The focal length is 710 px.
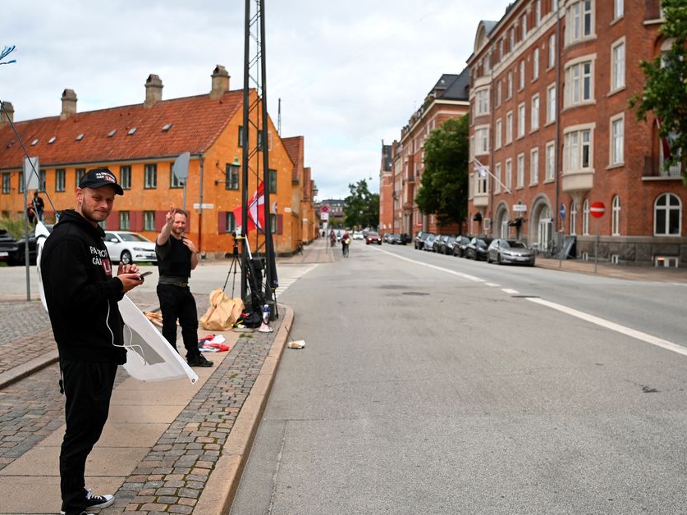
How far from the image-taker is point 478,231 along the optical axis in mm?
62621

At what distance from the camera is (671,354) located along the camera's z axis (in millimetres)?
8419

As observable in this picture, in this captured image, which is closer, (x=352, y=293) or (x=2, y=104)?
(x=2, y=104)

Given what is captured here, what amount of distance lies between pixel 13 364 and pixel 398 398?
399 cm

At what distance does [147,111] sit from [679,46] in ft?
106

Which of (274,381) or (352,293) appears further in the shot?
(352,293)

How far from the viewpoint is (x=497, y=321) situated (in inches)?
461

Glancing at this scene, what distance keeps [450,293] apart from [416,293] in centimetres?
82

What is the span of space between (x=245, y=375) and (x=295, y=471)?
268 centimetres

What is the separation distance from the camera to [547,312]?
13.0 meters

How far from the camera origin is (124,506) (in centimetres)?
376

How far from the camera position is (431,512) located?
3.79 m

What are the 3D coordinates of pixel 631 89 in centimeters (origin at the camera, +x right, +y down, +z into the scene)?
(1368, -797, 3314)

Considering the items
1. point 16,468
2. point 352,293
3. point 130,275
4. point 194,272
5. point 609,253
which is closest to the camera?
point 130,275

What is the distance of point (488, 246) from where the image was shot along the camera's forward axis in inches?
1553

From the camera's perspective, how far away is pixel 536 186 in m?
45.5

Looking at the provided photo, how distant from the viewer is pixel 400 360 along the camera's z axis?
27.3ft

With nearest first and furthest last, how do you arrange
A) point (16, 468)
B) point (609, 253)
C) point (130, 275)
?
point (130, 275), point (16, 468), point (609, 253)

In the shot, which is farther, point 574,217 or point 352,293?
point 574,217

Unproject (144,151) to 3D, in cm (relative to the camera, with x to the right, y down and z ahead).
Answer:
(-1134, -609, 4150)

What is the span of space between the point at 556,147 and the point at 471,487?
39.2m

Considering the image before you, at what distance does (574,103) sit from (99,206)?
3828cm

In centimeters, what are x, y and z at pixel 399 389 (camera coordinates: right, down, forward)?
(53, 127, 678)
